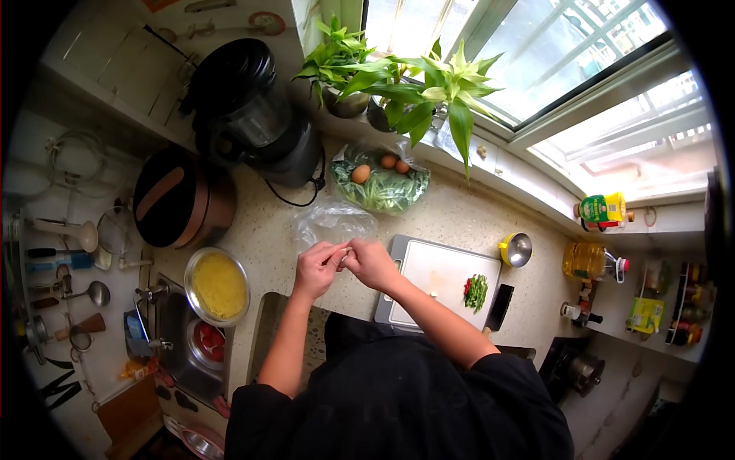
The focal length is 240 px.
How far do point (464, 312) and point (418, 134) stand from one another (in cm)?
61.4

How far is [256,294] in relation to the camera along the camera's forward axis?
2.279 ft

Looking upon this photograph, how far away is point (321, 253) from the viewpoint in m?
0.449

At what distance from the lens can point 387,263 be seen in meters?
0.438

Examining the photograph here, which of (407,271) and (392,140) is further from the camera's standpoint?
(407,271)

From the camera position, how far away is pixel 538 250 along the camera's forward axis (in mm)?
759

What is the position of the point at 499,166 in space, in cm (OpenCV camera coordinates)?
(42.0, -17.8, 62.1)

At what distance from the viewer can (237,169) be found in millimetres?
723

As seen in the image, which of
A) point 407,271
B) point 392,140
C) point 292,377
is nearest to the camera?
point 292,377

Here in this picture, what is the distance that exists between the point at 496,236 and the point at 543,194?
23.7 cm

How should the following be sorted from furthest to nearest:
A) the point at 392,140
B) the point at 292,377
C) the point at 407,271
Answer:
the point at 407,271 > the point at 392,140 > the point at 292,377

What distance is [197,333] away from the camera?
820 mm

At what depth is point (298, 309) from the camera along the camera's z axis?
418mm

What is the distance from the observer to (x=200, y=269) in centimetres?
64.6

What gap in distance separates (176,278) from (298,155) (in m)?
0.692

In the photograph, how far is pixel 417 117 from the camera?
0.335m

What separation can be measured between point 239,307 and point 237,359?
0.803ft

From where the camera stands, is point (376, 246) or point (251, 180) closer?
point (376, 246)

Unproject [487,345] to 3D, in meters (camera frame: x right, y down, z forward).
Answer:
(0.235, 0.226, 0.355)

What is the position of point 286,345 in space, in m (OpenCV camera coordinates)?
(-0.144, 0.231, 0.395)

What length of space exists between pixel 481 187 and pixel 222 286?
0.900 meters

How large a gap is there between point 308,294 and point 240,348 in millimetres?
524
